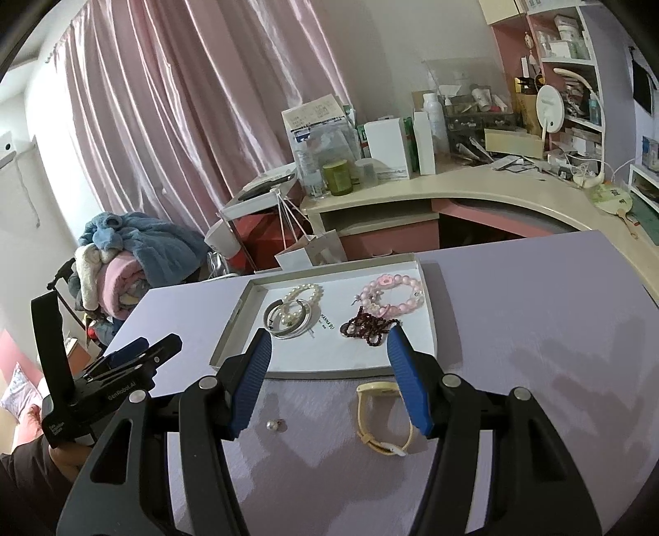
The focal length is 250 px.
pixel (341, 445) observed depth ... 21.2 centimeters
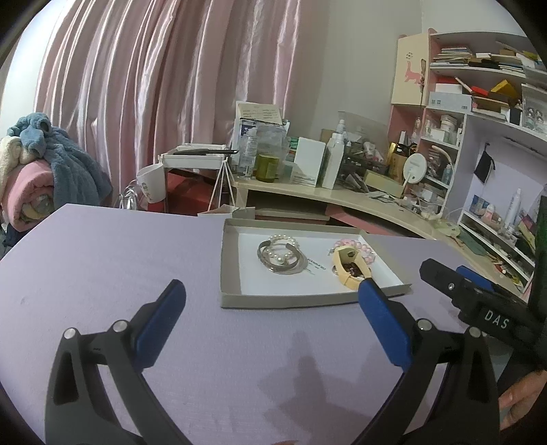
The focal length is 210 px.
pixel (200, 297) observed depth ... 23.9 centimeters
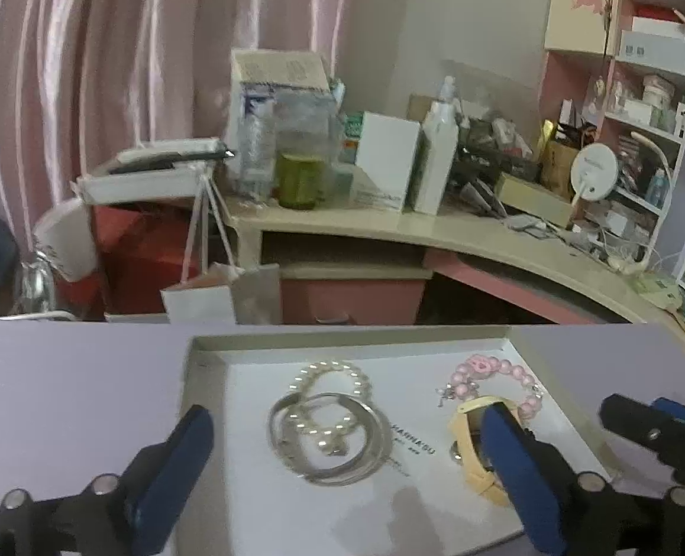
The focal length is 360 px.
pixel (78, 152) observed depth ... 69.7 centimeters
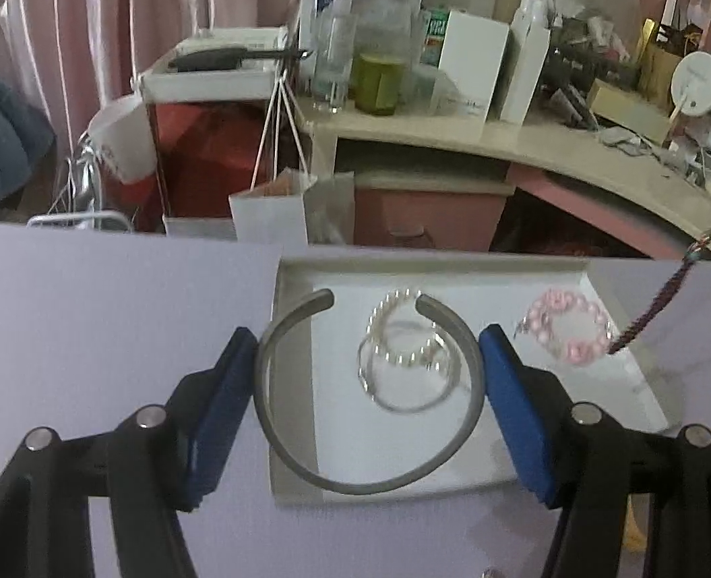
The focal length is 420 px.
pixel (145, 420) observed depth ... 7.4 centimeters
